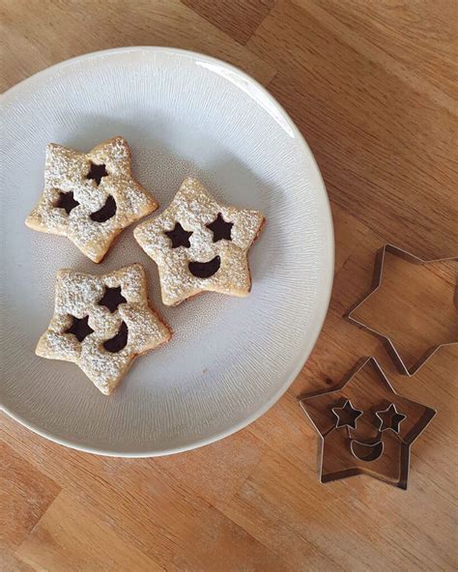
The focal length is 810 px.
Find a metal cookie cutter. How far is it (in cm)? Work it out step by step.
Pixel: (366, 426)
Edges: (337, 388), (407, 483)
Span in pixels = sqrt((407 - 337)^2 + (483 - 388)^2) = 118 px
Physical span: about 6.1 cm
Depth = focal length * physical span / span in pixels = 810 * 6.1 / 118 = 41.9 cm
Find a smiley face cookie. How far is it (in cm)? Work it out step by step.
Pixel: (102, 324)
Edges: (50, 358), (146, 294)
Span in pixels = sqrt((146 - 50)^2 + (358 - 294)^2) = 115 px
Physical span: about 5.8 cm
Depth = focal length * physical span / span in pixels = 810 * 5.8 / 115 = 40.9 cm
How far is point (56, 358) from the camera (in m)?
0.407
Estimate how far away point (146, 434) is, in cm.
40.5
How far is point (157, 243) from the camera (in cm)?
40.8
